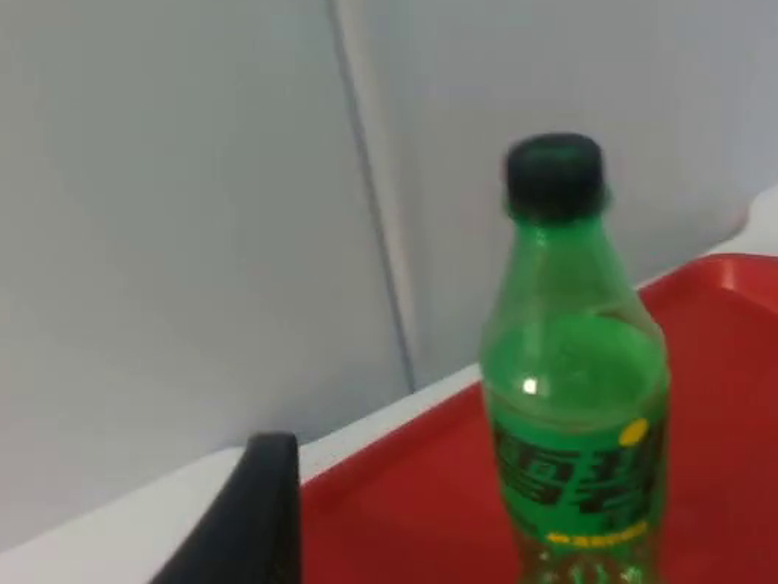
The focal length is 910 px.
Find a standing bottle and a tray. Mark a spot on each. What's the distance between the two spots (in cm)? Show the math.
Standing bottle: at (569, 360), depth ≈ 28.8 cm
Tray: at (734, 360), depth ≈ 52.1 cm
Difference in the image plane ≈ 15.8 cm
Depth difference = 52.1 − 28.8 = 23.3 cm
Straight-line distance = √(difference in the image plane² + depth difference²) = √(15.8² + 23.3²) = 28.2 cm
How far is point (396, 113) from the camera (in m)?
0.492
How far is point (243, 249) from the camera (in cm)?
49.0
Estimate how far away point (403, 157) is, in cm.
50.8
